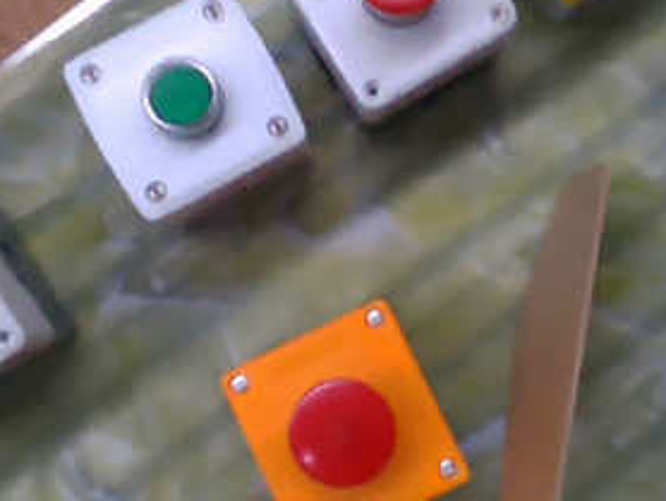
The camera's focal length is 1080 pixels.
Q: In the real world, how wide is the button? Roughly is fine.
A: Around 4 centimetres
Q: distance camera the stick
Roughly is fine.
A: Around 40 centimetres
